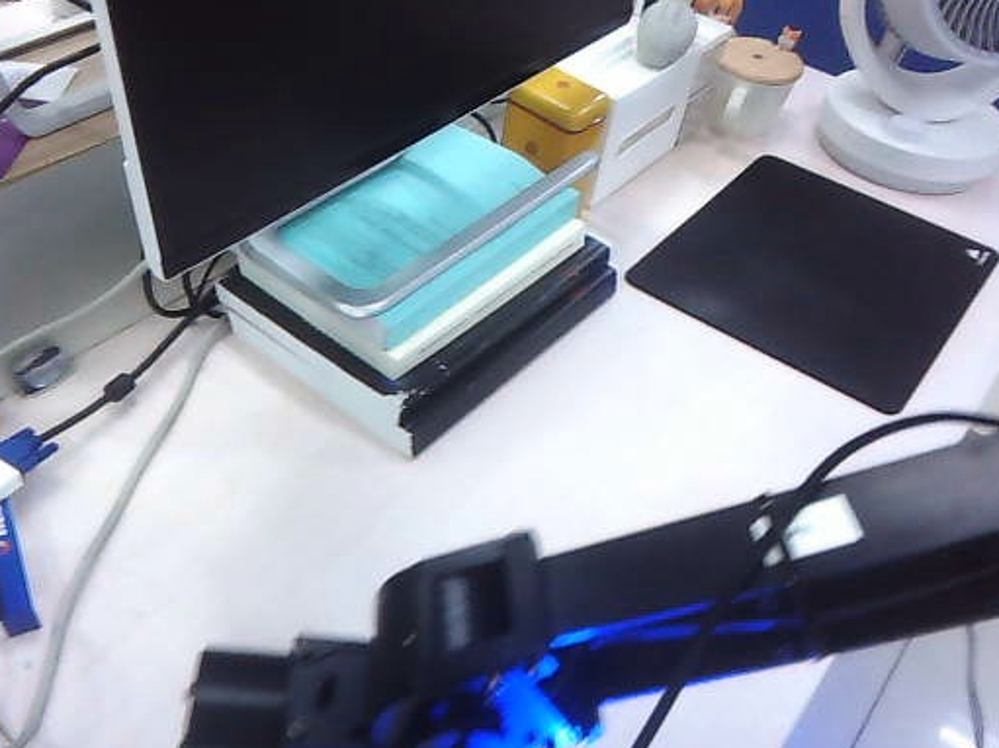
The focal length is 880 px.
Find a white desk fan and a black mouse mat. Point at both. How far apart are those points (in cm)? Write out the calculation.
White desk fan: at (937, 51), depth ≈ 83.3 cm
Black mouse mat: at (820, 264), depth ≈ 88.8 cm
Gap in the image plane ≈ 20.8 cm
Depth gap = 88.8 - 83.3 = 5.5 cm
Straight-line distance = √(gap in the image plane² + depth gap²) = √(20.8² + 5.5²) = 21.5 cm
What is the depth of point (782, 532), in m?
0.26
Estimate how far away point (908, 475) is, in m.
0.25
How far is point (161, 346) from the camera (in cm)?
73.3
